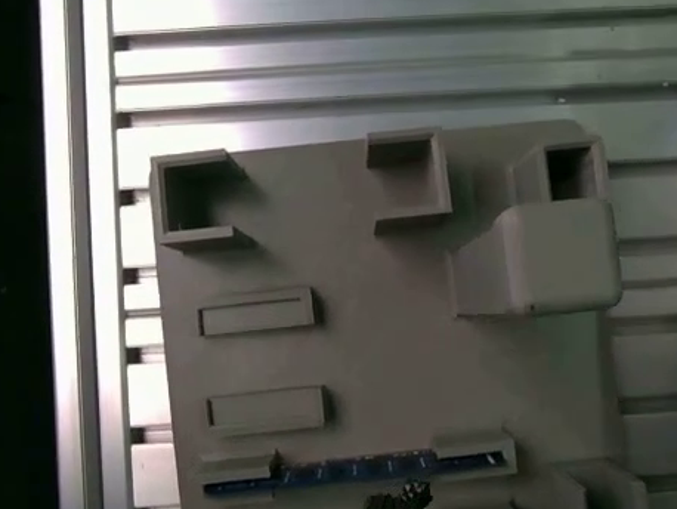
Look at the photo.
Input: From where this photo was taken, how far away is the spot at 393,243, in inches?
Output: 11.2 in
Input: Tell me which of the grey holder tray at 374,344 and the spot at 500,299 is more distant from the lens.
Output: The grey holder tray at 374,344
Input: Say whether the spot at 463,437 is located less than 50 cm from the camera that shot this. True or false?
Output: True
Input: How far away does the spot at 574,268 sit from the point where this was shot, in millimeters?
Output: 146 mm
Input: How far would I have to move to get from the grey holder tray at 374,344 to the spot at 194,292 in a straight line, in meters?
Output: 0.091 m
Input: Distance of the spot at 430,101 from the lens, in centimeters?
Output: 30.0 cm
